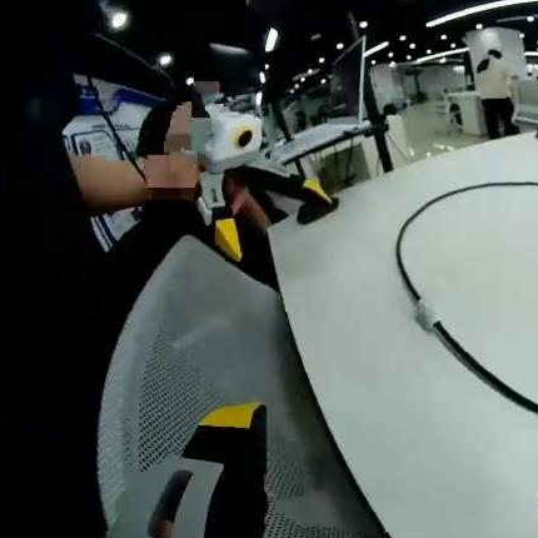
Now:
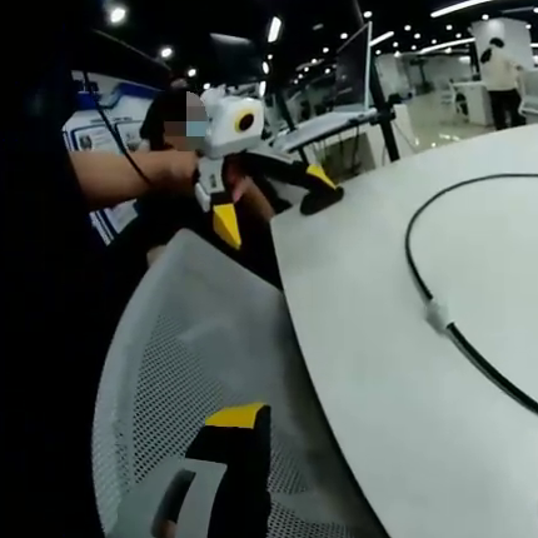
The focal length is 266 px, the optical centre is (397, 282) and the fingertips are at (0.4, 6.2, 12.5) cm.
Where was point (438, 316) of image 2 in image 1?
[425, 315]
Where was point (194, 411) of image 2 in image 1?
[193, 411]
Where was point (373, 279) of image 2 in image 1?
[365, 284]
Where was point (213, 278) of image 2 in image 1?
[213, 282]
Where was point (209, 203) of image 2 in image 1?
[211, 217]
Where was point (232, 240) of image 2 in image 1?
[233, 253]
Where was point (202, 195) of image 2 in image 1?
[203, 209]
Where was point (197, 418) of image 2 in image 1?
[195, 418]
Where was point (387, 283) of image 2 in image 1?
[379, 288]
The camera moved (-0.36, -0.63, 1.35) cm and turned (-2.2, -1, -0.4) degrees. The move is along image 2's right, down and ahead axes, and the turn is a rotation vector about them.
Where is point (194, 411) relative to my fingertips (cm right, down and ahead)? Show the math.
Match in image 1: (193, 411)
Lens distortion: too large to triangulate
Estimated depth ≈ 14.7 cm
Right of the camera ≈ -16.2 cm
Down from the camera ≈ 10.3 cm
Offset = (right, down, depth) - fingertips = (-16.2, 10.3, 14.7) - (0.4, 6.2, 12.5) = (-16.6, 4.1, 2.2) cm
Would closing now pinch that exact spot? no
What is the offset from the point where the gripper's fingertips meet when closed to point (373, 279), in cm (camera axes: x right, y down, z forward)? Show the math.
Match in image 1: (365, 284)
Lens distortion: small
Corrected for the turn = (365, 284) rotated by (2.2, 1, 0.4) degrees = (370, 274)
Parallax in y = 274 - 279 = -5 px, too small to triangulate
Estimated depth ≈ 32.2 cm
Right of the camera = (x - centre x) × depth / focal length = (373 - 397) × 32.2 / 266 = -2.9 cm
Down from the camera = (y - centre y) × depth / focal length = (279 - 282) × 32.2 / 266 = -0.4 cm
Offset = (right, down, depth) - fingertips = (-2.9, -0.4, 32.2) - (0.4, 6.2, 12.5) = (-3.3, -6.6, 19.7) cm
Would closing now pinch that exact spot? no
